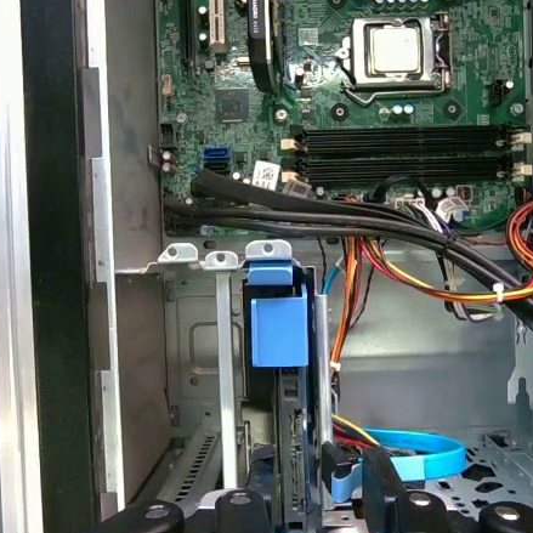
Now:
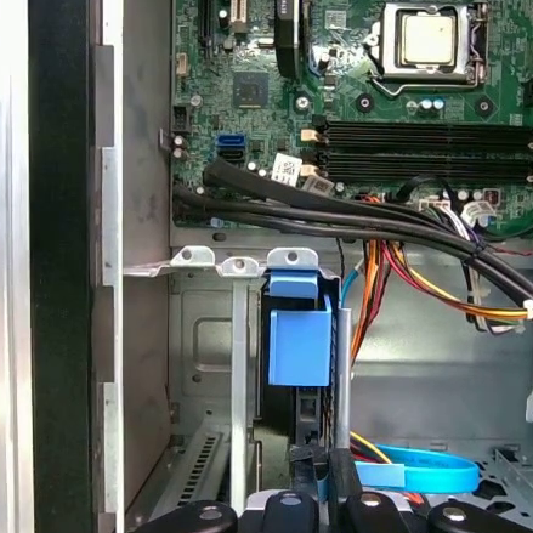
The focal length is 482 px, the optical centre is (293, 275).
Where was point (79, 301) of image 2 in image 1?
[76, 296]
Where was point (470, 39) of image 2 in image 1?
[434, 48]
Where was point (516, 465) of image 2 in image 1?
[506, 449]
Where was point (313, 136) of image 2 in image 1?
[292, 145]
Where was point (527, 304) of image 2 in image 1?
[496, 287]
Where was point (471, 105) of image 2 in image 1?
[440, 108]
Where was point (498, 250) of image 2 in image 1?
[473, 243]
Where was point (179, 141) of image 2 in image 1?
[167, 156]
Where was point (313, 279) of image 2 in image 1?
[288, 268]
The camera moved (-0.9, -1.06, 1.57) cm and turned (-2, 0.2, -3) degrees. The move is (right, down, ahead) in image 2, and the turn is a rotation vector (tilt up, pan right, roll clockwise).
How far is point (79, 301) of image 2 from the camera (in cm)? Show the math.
Match in image 1: (76, 296)
Lens distortion: small
Corrected for the turn = (76, 296) rotated by (2, -0.2, 3) degrees = (74, 268)
Shift in y = 268 − 301 = -33 px
Pixels from centre = 268 − 275 = -7 px
Depth = (focal length × move down − pixels from centre × move ahead) / shift = (482 × (-1.06) − (-7) × 1.57) / (-33) = (-510.92 − (-10.99)) / (-33) = -499.93 / (-33) = 15.1 cm
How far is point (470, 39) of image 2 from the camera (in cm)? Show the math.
Match in image 1: (434, 48)
Lens distortion: small
Corrected for the turn = (434, 48) rotated by (2, -0.2, 3) degrees = (447, 35)
Shift in x = 447 − 470 = -23 px
Pixels from centre = 447 − 293 = 154 px
Depth = (focal length × move right − pixels from centre × move ahead) / shift = (482 × (-0.9) − 154 × 1.57) / (-23) = (-433.8 − 241.78) / (-23) = -675.58 / (-23) = 29.4 cm
